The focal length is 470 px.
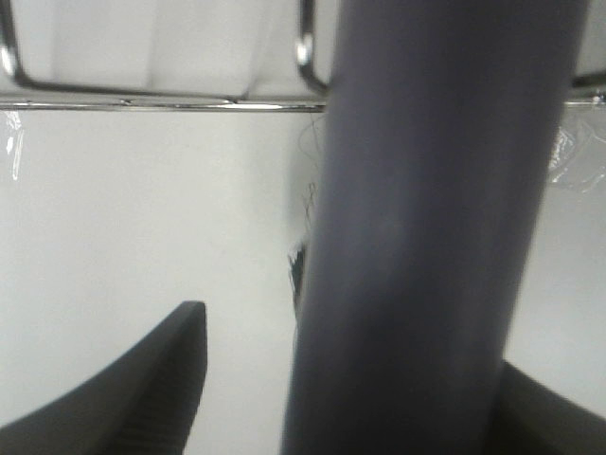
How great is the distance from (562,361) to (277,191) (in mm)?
123

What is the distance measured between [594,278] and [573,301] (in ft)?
0.036

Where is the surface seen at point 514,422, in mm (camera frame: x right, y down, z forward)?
(30, 30, 68)

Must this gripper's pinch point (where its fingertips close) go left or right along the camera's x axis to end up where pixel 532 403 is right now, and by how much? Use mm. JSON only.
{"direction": "right", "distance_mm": 35}

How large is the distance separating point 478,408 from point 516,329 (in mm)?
115

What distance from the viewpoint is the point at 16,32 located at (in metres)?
0.183

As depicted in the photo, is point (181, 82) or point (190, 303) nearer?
point (190, 303)

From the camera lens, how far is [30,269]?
21.0 cm

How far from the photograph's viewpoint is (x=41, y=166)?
19.6 centimetres

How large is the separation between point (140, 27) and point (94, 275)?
0.104 meters

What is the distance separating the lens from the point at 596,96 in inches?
5.98

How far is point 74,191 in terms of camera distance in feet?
0.646

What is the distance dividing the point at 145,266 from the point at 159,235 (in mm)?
16

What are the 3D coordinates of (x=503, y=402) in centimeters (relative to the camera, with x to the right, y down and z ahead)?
(3.1, 3.0, 7.4)

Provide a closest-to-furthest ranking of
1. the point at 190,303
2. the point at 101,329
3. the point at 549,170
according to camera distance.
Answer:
the point at 190,303 → the point at 549,170 → the point at 101,329

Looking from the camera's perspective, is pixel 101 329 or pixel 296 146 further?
pixel 101 329

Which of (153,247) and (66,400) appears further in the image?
(153,247)

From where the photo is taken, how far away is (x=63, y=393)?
0.226 m

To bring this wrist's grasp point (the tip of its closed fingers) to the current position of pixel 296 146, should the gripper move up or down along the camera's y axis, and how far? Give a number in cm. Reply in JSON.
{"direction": "up", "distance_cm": 5.5}

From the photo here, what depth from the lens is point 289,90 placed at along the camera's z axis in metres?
0.171

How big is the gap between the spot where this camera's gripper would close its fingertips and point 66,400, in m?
0.059

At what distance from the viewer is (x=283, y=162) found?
17.8 cm

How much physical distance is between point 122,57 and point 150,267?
0.084 metres

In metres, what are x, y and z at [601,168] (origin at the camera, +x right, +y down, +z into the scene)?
(0.098, -0.014, 0.157)

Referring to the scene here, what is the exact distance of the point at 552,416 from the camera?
0.070m

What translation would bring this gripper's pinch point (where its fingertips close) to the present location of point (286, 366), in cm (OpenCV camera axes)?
(-0.7, 3.4, 8.0)

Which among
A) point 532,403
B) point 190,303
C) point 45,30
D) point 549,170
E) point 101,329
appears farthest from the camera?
point 101,329
